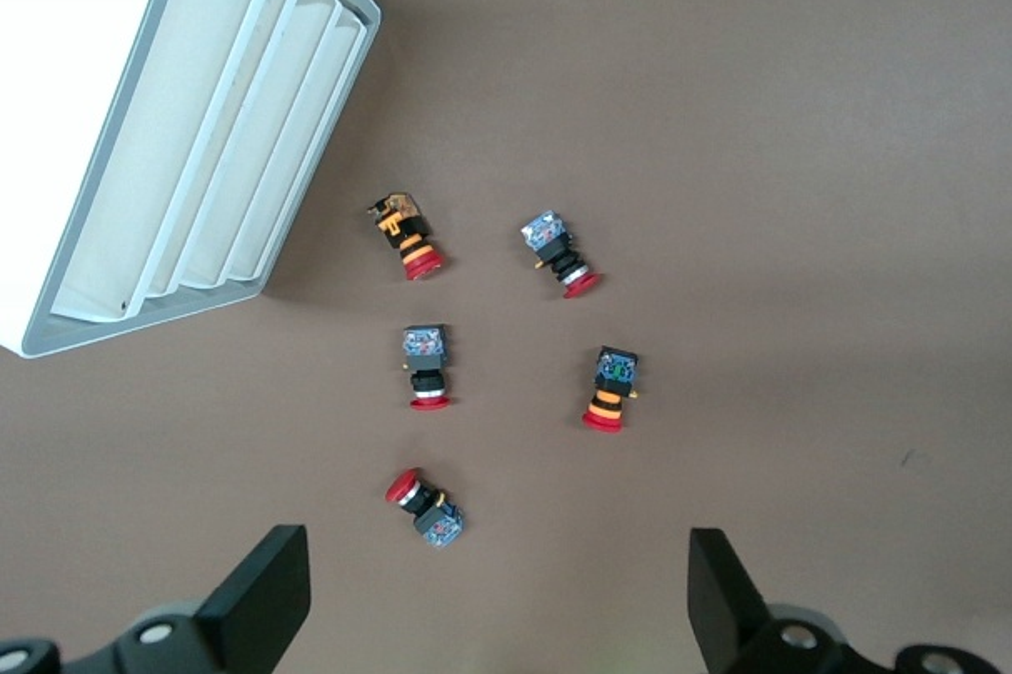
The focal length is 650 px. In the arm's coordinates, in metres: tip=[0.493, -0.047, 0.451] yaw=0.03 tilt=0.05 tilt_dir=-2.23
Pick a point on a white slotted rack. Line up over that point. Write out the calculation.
White slotted rack: pixel (185, 115)
Spot straight below the gripper: (545, 323)
Gap right in the image: about -0.206 m
Gap up in the image: about 0.159 m
Image right, in the arm's axes = (cos(yaw), sin(yaw)) = (cos(0.03), sin(0.03)) = (1.000, 0.030)
Image up, in the arm's axes = (-sin(yaw), cos(yaw)) = (-0.030, 1.000)
Move = gap right * image right + gap up * image up = -0.206 * (1.000, 0.030) + 0.159 * (-0.030, 1.000) = (-0.211, 0.153) m
New position = tip + move = (0.493, -0.047) + (-0.211, 0.153) = (0.282, 0.106) m
Distance to move = sqrt((-0.211)^2 + 0.153^2) = 0.261 m
Lined up already (within 0.02 m)? 0.261 >= 0.02, so no
